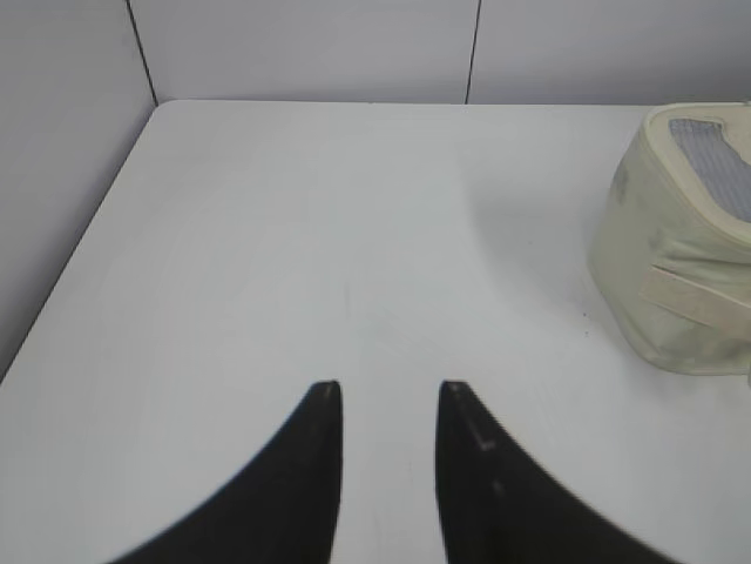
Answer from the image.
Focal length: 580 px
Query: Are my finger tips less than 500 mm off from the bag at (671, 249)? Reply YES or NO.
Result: YES
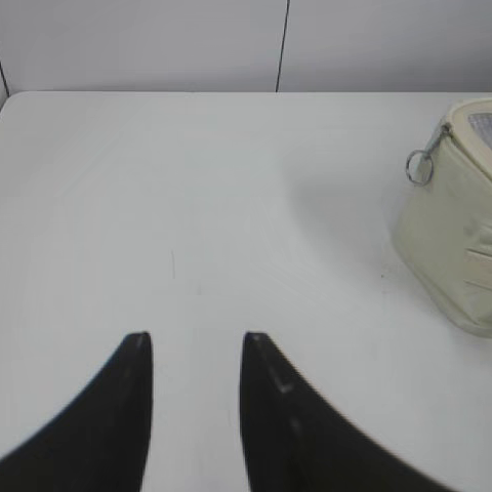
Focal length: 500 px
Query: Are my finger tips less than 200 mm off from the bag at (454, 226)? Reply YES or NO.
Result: NO
